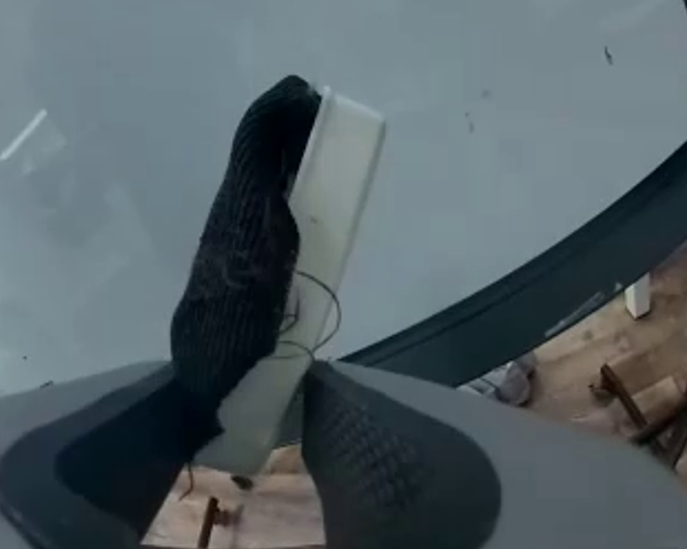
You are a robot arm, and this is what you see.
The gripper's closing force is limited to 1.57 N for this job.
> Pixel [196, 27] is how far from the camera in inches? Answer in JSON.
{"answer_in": 4.5}
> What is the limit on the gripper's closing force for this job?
The closing force is limited to 1.57 N.
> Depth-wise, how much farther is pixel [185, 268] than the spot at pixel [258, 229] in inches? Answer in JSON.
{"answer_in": 4.0}
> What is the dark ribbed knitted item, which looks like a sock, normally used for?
Wearing on a foot
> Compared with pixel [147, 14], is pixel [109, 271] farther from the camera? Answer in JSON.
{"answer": true}
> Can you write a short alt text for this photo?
A gripper holds a dark ribbed fabric item and a pale rectangular object above a grey surface.
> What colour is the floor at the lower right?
Light brown
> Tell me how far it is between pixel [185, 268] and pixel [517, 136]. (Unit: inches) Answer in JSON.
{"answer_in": 7.8}
